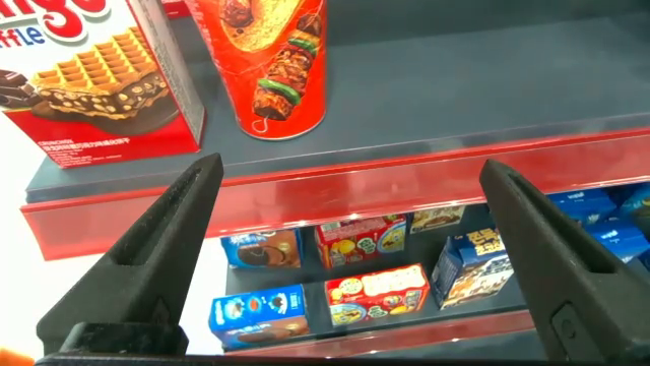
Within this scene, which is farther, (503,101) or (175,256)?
(503,101)

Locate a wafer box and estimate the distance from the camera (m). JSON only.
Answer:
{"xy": [101, 81], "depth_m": 0.173}

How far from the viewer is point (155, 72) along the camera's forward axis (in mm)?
175

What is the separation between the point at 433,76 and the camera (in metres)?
0.26

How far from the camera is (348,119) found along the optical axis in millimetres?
228

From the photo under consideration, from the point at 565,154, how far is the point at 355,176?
13.6 cm

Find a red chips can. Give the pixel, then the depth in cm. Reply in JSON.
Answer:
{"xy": [269, 61], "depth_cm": 18.3}

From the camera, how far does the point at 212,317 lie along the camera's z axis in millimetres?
455

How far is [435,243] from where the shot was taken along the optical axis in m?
0.58

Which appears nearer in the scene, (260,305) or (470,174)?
(470,174)

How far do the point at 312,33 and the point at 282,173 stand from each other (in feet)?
0.27

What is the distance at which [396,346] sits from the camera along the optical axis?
525 millimetres

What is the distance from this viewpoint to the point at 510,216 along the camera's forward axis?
10.5 centimetres

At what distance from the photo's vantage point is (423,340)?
523 mm

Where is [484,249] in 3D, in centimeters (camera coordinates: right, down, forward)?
(20.8, 8.1, 42.4)

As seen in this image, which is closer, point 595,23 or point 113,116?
point 113,116

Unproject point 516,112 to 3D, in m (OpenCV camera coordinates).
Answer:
(0.132, -0.051, 0.225)

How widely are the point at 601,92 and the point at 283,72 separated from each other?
22.9 cm

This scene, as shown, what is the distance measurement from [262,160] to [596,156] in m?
0.22
